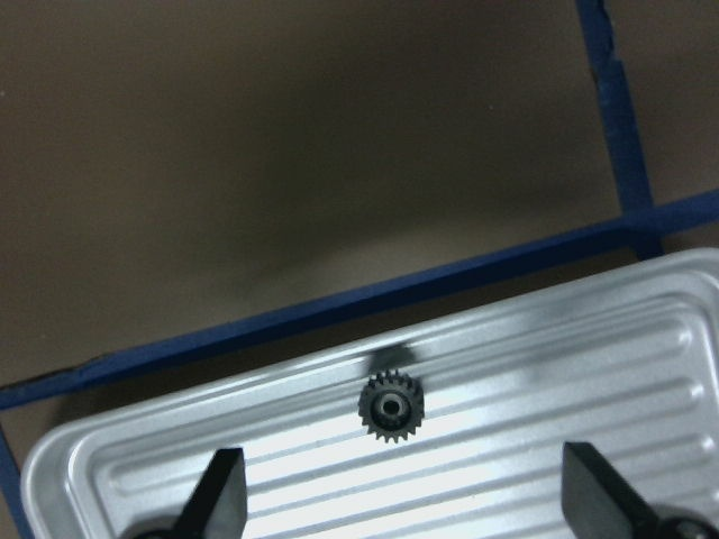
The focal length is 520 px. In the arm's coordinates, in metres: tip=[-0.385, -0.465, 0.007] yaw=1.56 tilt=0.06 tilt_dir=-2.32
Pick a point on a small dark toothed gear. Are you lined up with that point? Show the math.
Small dark toothed gear: at (391, 405)
Going straight down, the gripper lands at: (399, 449)
Error right in the image ≈ -0.003 m
Error up in the image ≈ 0.012 m
Image right, in the arm's axes = (cos(yaw), sin(yaw)) = (cos(1.56), sin(1.56)) = (0.011, 1.000)
Image up, in the arm's axes = (-sin(yaw), cos(yaw)) = (-1.000, 0.011)
Move = error right × image right + error up × image up = -0.003 × (0.011, 1.000) + 0.012 × (-1.000, 0.011) = (-0.012, -0.003) m
Target = tip + move = (-0.385, -0.465) + (-0.012, -0.003) = (-0.397, -0.468) m
Length of the move = √((-0.012)² + (-0.003)²) = 0.012 m
Lined up (within 0.02 m)? 0.012 < 0.02, so yes
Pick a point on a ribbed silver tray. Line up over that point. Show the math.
Ribbed silver tray: at (595, 361)
Going straight down, the gripper lands at: (399, 449)
Error right in the image ≈ 0.066 m
Error up in the image ≈ 0.025 m
Image right, in the arm's axes = (cos(yaw), sin(yaw)) = (cos(1.56), sin(1.56)) = (0.011, 1.000)
Image up, in the arm's axes = (-sin(yaw), cos(yaw)) = (-1.000, 0.011)
Move = error right × image right + error up × image up = 0.066 × (0.011, 1.000) + 0.025 × (-1.000, 0.011) = (-0.024, 0.066) m
Target = tip + move = (-0.385, -0.465) + (-0.024, 0.066) = (-0.409, -0.399) m
Length of the move = √((-0.024)² + 0.066²) = 0.070 m
Lined up before the move (within 0.02 m)? 0.070 ≥ 0.02, so no
